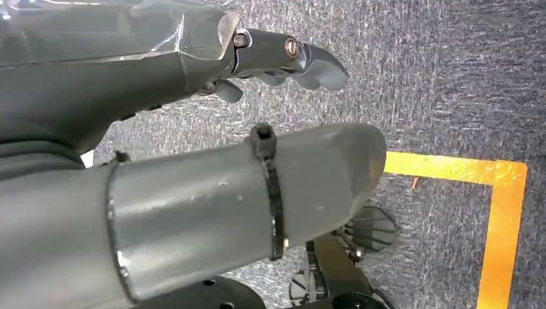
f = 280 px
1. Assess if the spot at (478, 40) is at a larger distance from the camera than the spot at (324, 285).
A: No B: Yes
B
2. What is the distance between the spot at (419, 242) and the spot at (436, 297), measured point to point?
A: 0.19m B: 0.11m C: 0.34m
B
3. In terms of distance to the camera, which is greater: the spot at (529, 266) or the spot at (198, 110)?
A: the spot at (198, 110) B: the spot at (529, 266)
A
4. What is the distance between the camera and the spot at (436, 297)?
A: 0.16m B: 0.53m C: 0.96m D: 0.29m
B
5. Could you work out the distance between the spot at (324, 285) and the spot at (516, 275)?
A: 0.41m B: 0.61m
A
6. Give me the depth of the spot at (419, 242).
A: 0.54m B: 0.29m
A
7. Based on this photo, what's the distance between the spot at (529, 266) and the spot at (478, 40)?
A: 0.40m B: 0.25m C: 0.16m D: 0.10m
A
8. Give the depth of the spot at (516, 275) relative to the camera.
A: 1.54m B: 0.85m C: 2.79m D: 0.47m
D
